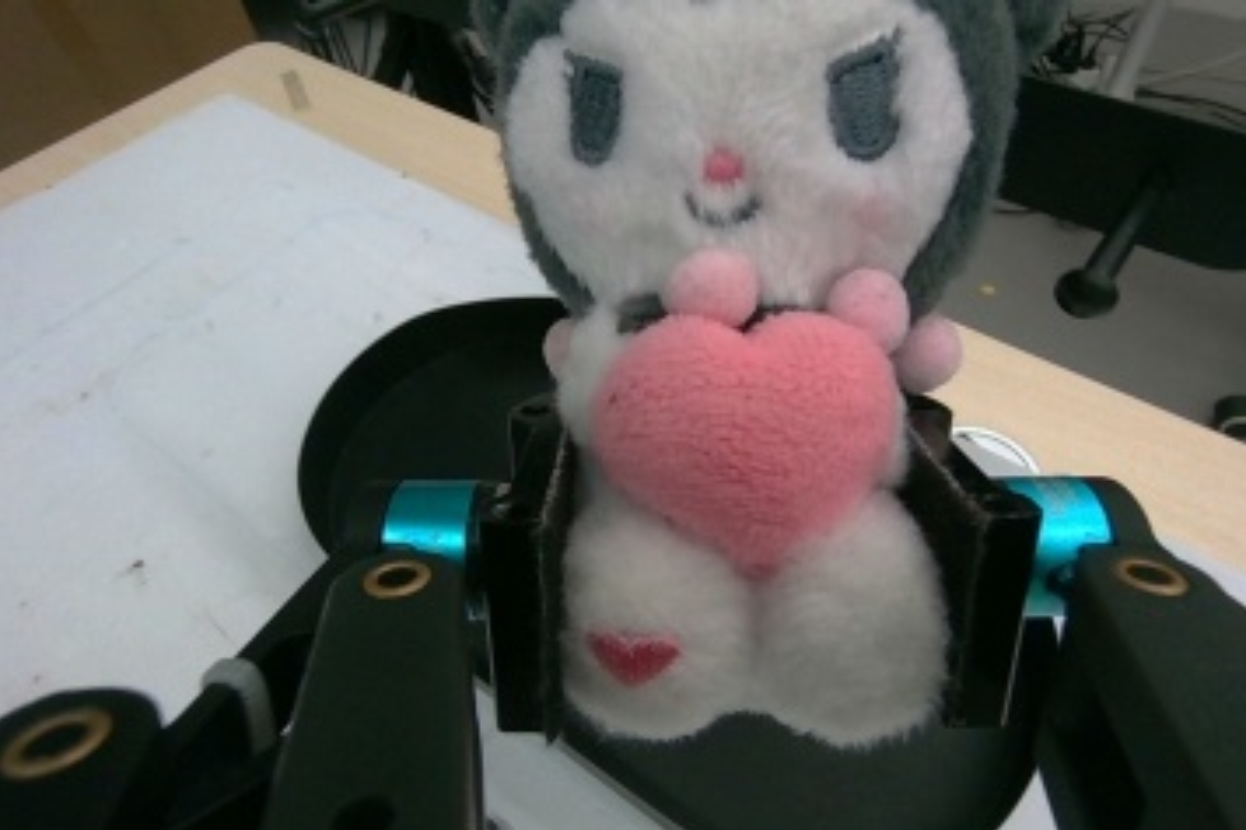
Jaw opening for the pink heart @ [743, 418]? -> 1.1 inches
